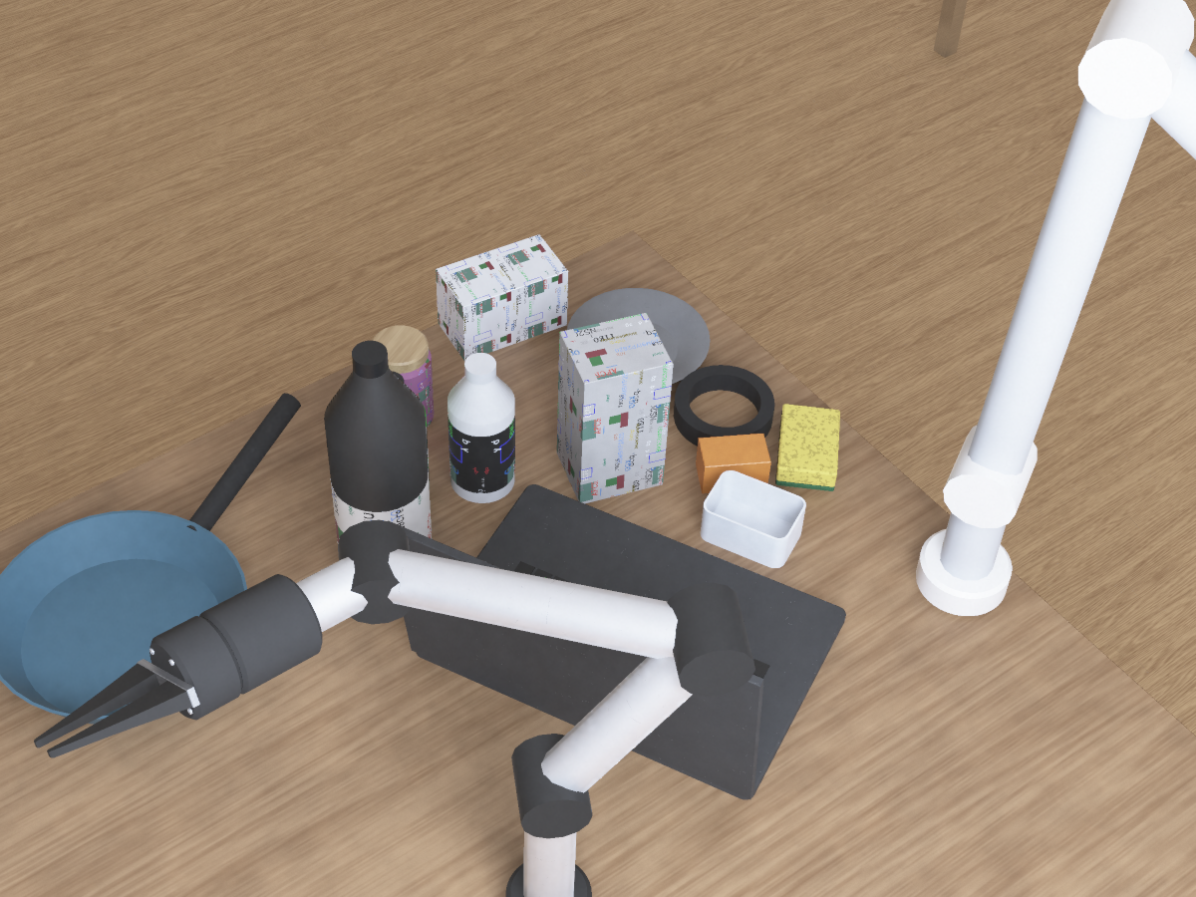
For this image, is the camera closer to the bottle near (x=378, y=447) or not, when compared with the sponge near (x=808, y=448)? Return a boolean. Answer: True
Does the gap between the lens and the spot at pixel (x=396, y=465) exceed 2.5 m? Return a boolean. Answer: False
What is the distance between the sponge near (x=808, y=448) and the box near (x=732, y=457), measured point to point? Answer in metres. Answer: ~0.09 m.
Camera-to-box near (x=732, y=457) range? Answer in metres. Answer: ~1.89 m.
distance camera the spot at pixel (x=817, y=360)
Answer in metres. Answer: ~3.18 m.
